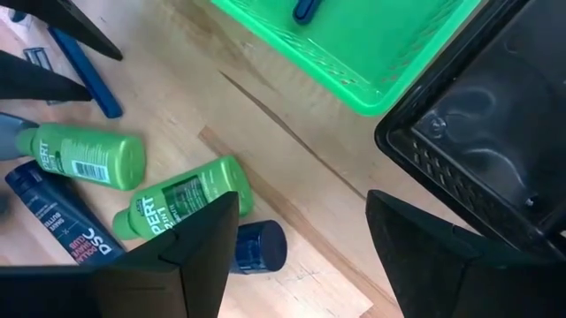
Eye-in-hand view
Pushing the green bottle at column 91, row 155 from its right side in the image, would it travel toward the middle or the edge of the photo?
(A) the edge (B) the middle
(A) the edge
Judging by the camera image, is 'the gripper is not to the left of the dark blue tube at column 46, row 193' true or false?
(A) true (B) false
(A) true
Would shifting the gripper to the left, as the camera sees it, shrink its sideways misalignment with the green bottle at column 91, row 155?
(A) yes (B) no
(A) yes
Which vertical rule-of-thirds line is the dark blue tube nearer to: right or left?
(A) left (B) right
(A) left
Would pulling the black basket at column 439, row 177 to the left bring it closer to the centre of the photo?
(A) no (B) yes
(B) yes
